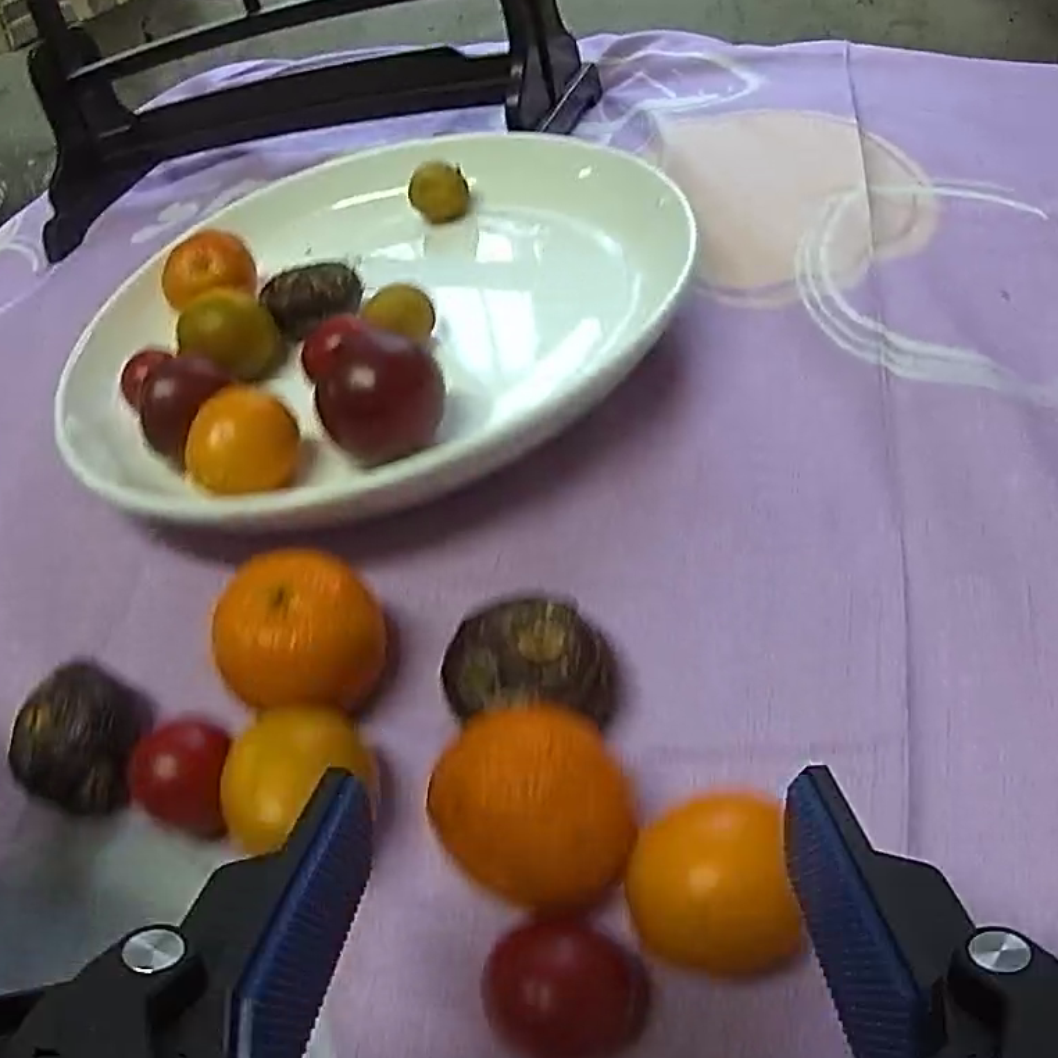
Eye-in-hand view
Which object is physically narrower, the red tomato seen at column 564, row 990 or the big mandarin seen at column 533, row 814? The red tomato.
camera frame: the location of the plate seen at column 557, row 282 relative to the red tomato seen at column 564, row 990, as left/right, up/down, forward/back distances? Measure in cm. 0.6 centimetres left, 19.0 centimetres up and 17.9 centimetres forward.
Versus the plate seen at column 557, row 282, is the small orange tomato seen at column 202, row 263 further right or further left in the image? Left.
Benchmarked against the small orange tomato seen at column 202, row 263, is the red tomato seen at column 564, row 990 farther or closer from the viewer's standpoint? Closer.
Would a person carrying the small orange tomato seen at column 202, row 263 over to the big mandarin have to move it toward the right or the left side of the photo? Right.
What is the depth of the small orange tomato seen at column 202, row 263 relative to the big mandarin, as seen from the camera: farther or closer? Farther.
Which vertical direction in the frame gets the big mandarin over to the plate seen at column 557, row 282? Up.
